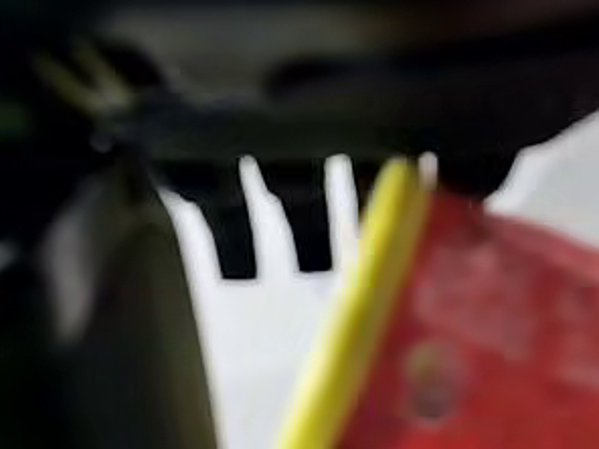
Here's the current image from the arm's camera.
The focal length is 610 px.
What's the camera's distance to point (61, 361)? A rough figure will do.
0.07 meters
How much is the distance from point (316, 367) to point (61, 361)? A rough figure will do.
0.05 meters
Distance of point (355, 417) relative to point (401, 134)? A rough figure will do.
0.06 meters
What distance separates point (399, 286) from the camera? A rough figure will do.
0.10 meters
